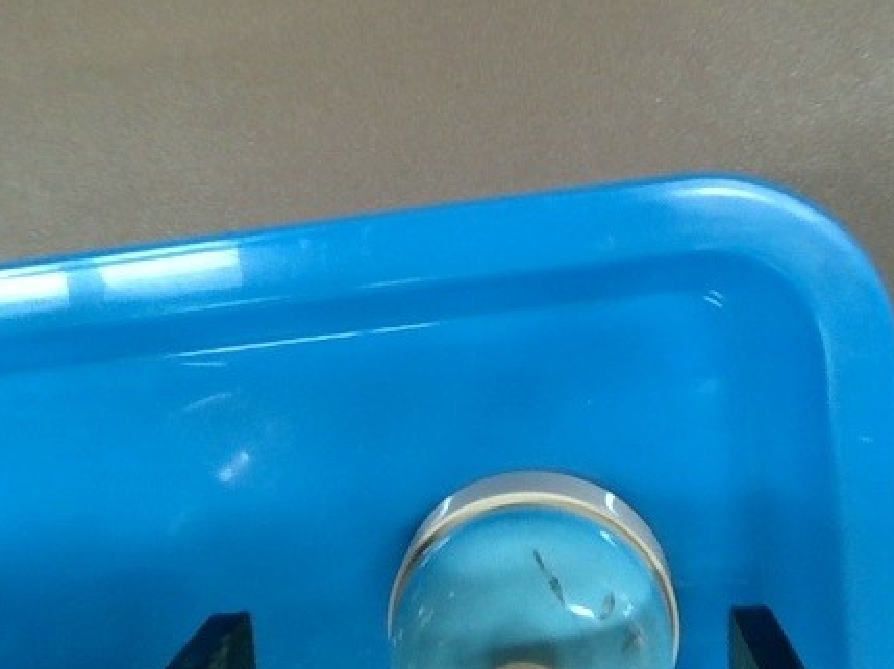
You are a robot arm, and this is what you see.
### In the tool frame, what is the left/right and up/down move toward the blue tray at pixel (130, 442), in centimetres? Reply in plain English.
The sideways and vertical offset from the gripper's axis to the blue tray at pixel (130, 442) is 8.5 centimeters left and 3.1 centimeters up.

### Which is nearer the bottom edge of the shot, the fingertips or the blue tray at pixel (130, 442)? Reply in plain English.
The fingertips are closer to the bottom edge than the blue tray at pixel (130, 442).

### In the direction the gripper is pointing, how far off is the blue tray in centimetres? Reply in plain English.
Approx. 2.7 centimeters.

